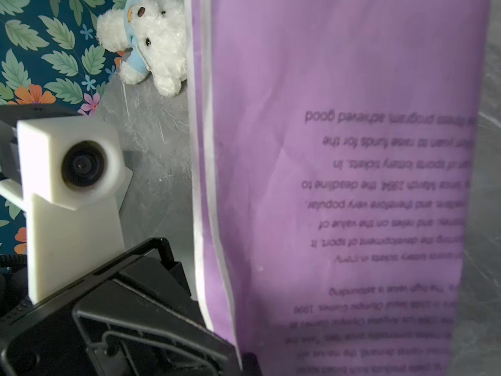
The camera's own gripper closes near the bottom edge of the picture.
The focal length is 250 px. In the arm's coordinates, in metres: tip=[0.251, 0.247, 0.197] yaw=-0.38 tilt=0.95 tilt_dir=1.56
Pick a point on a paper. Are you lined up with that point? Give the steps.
Paper: at (336, 91)
Spot straight below the gripper: (322, 349)
Gap right in the image ≈ 0.049 m
Gap up in the image ≈ 0.069 m
Image right, in the arm's axes = (cos(yaw), sin(yaw)) = (cos(-0.38), sin(-0.38)) = (0.929, -0.371)
Image up, in the arm's axes = (-sin(yaw), cos(yaw)) = (0.371, 0.929)
Move = gap right · image right + gap up · image up = 0.049 · (0.929, -0.371) + 0.069 · (0.371, 0.929) = (0.071, 0.046) m
New position = tip + move = (0.251, 0.247) + (0.071, 0.046) = (0.322, 0.293) m
Length of the move = √(0.071² + 0.046²) = 0.085 m
Lined up (within 0.02 m)? 0.085 ≥ 0.02, so no
